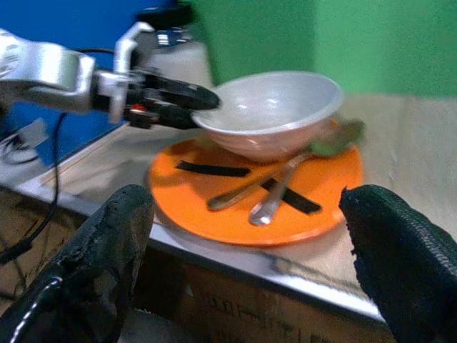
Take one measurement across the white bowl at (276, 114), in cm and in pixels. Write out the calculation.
Physical span ~ 13.4 cm
Opposite edges: (206, 130), (342, 100)
Apparent span = sqrt((342 - 206)**2 + (130 - 100)**2) = 139 px
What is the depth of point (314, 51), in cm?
44.2
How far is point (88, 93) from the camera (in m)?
0.271
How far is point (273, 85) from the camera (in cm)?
36.9
